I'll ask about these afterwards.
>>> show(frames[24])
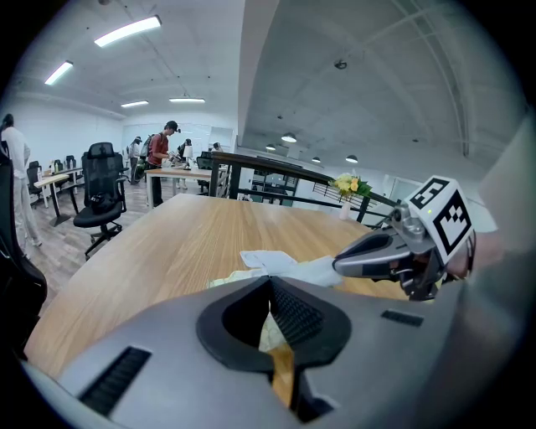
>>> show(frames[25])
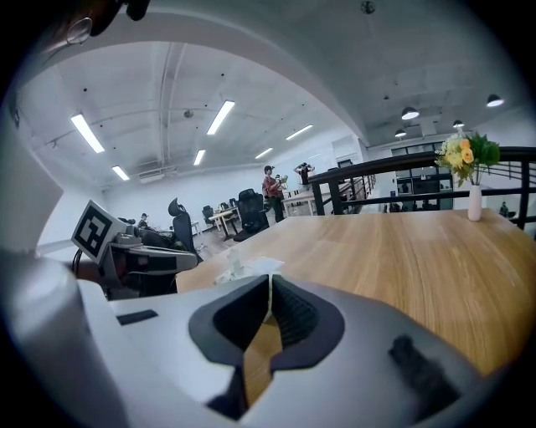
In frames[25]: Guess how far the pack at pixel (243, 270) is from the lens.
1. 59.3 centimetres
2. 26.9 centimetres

2. 26.9 centimetres

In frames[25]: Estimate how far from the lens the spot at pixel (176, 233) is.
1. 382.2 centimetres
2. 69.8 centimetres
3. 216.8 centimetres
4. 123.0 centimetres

4. 123.0 centimetres

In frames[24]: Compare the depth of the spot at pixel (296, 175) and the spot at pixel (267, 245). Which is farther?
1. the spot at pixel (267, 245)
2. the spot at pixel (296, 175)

2. the spot at pixel (296, 175)

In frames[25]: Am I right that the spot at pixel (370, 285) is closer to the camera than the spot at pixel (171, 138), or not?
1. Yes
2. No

1. Yes

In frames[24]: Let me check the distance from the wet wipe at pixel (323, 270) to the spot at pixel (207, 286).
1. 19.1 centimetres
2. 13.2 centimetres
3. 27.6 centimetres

1. 19.1 centimetres

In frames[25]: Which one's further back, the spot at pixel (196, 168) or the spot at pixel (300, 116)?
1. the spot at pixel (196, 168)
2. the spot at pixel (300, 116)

1. the spot at pixel (196, 168)

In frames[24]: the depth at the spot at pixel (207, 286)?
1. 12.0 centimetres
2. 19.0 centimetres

2. 19.0 centimetres

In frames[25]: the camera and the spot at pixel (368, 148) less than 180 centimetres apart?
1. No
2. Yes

1. No

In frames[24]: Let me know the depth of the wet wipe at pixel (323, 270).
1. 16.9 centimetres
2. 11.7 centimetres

1. 16.9 centimetres

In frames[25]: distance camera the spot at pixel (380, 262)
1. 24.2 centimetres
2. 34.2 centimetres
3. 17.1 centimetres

1. 24.2 centimetres

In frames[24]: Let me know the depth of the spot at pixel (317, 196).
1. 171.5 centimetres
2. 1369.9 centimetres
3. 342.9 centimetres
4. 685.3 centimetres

4. 685.3 centimetres

